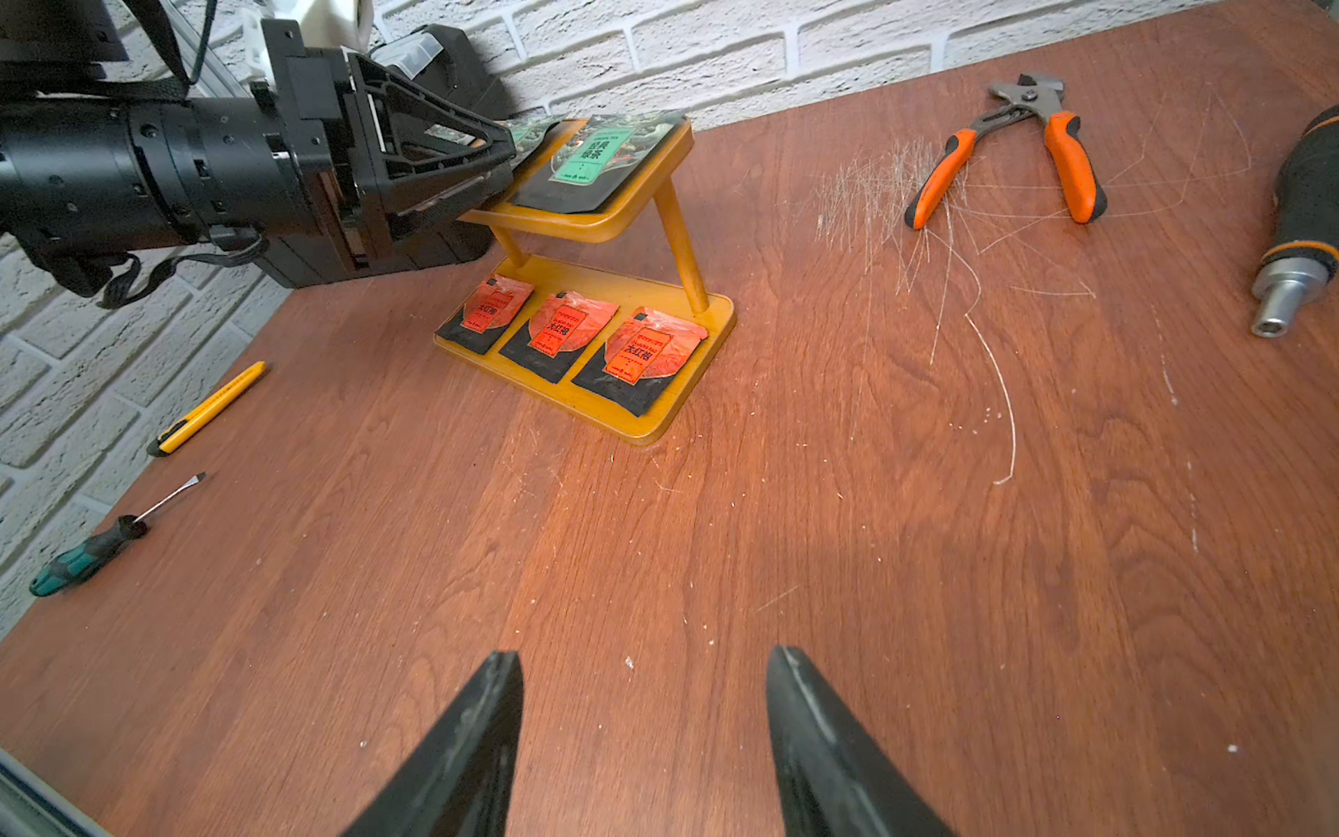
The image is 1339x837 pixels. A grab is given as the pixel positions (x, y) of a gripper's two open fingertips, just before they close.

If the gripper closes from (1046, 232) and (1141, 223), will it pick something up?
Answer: No

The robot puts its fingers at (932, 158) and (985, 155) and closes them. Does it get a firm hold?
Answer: Yes

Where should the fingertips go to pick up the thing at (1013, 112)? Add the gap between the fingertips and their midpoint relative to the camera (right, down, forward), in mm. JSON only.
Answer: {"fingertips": [[929, 158], [990, 151]], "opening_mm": 43, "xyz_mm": [263, -200, 393]}

